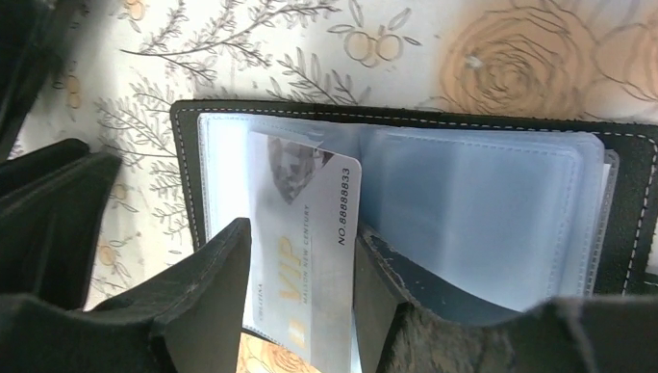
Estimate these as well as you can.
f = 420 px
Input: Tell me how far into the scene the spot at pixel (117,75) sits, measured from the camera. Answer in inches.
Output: roughly 7.2 in
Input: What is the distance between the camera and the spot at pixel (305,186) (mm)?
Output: roughly 139 mm
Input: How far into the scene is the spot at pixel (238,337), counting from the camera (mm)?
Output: roughly 119 mm
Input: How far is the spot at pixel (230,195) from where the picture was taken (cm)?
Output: roughly 16.3 cm
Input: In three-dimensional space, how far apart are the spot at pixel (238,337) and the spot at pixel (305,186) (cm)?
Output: roughly 5.1 cm
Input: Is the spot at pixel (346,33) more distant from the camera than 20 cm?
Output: no
